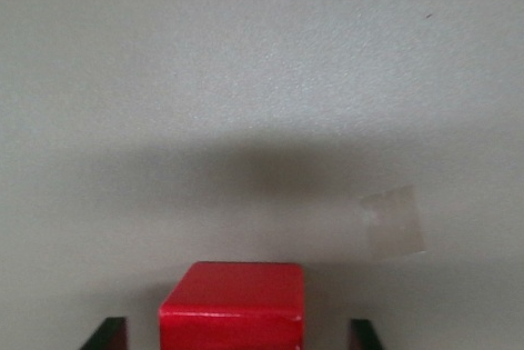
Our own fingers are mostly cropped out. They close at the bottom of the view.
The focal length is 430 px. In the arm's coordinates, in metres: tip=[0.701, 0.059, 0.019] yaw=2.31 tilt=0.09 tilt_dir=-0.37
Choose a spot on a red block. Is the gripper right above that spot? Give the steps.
Red block: pixel (232, 349)
Going straight down, the gripper lands at: (238, 333)
Error right in the picture ~ 0.000 m
Error up in the picture ~ 0.005 m (measured parallel to the ground, though from here the point appears below the landing spot)
Picture right, in the arm's axes = (cos(yaw), sin(yaw)) = (cos(2.31), sin(2.31)) = (-0.674, 0.739)
Picture up, in the arm's axes = (-sin(yaw), cos(yaw)) = (-0.739, -0.674)
Move = error right * picture right + error up * picture up = 0.000 * (-0.674, 0.739) + 0.005 * (-0.739, -0.674) = (-0.004, -0.003) m
Goal = tip + move = (0.701, 0.059) + (-0.004, -0.003) = (0.697, 0.056) m
Length of the move = sqrt((-0.004)**2 + (-0.003)**2) = 0.005 m
Lined up (within 0.02 m)? 0.005 < 0.02, so yes
